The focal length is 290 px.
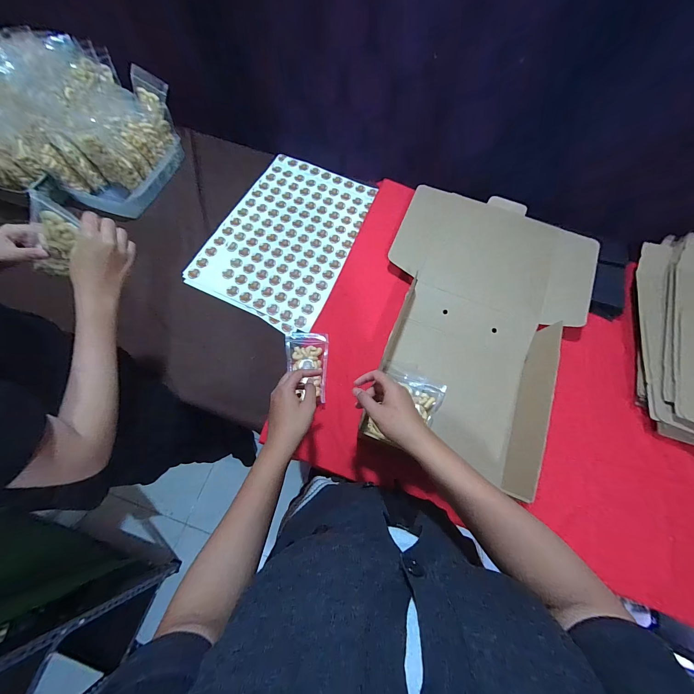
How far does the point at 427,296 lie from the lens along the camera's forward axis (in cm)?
73.0

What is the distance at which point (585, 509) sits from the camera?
0.593 metres

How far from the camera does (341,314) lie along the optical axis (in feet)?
2.415

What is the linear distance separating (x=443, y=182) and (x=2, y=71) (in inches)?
46.79

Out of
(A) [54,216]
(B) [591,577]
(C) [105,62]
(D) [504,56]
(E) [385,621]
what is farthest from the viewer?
(C) [105,62]

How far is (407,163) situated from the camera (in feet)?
2.633

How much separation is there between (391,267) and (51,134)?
0.890 metres

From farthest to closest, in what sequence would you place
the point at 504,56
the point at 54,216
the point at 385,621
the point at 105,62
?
the point at 105,62 > the point at 504,56 > the point at 54,216 > the point at 385,621

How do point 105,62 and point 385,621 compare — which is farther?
point 105,62

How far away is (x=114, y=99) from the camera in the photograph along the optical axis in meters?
0.774

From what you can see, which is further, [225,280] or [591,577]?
[225,280]

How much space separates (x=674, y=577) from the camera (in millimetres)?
580

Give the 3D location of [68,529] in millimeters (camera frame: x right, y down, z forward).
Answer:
(-1020, 668, 1076)

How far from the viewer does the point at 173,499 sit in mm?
1253

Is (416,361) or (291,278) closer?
(416,361)

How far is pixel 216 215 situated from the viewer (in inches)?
33.73

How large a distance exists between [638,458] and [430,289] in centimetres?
58.8

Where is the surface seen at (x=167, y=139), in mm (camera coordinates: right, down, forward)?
(-509, -588, 836)

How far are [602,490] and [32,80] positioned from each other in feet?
5.609

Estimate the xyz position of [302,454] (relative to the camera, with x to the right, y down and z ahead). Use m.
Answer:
(-0.090, 0.220, 0.599)

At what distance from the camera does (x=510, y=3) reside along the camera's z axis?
0.528 meters

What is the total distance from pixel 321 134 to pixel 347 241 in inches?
13.95

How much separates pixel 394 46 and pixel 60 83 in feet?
2.879
